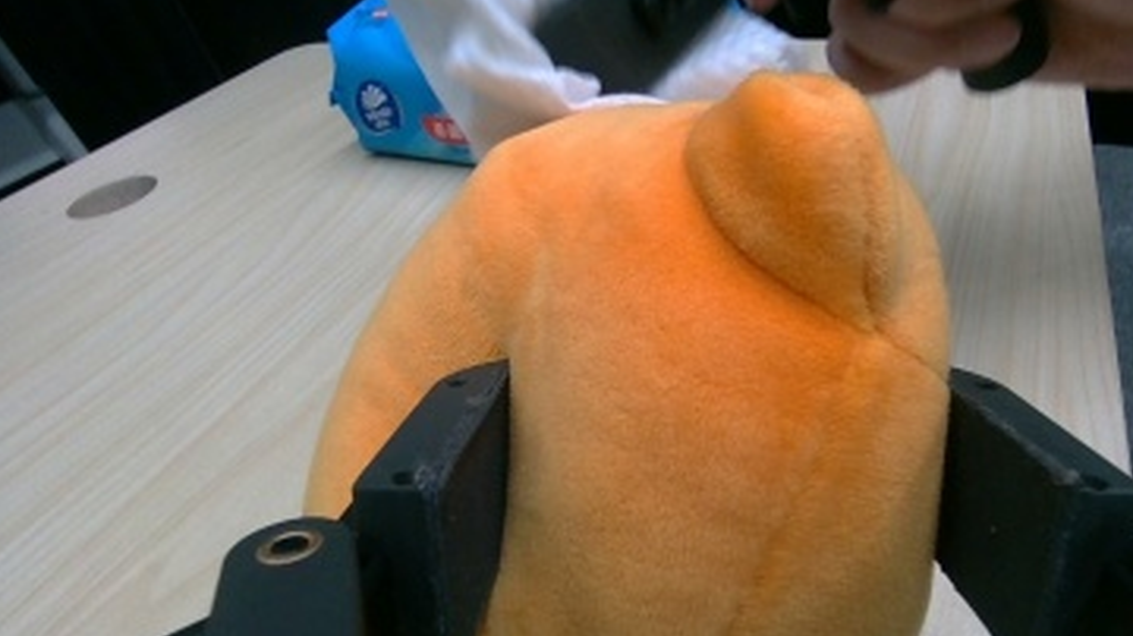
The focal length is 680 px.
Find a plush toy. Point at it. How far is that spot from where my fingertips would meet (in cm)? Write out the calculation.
Where the fingertips would meet: at (713, 404), depth ≈ 11.2 cm
Plush toy: at (678, 250), depth ≈ 7.9 cm
Forward = object depth − fingertip depth = 7.9 − 11.2 = -3.3 cm
Right of the fingertips ≈ -0.7 cm
Down from the fingertips ≈ -2.0 cm
Straight-line distance = √(forward² + right² + down²) = √((-3.3)² + (-0.7)² + (-2.0)²) = 3.9 cm
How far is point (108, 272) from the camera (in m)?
0.334
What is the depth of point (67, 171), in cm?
44.0
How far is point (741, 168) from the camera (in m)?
0.077
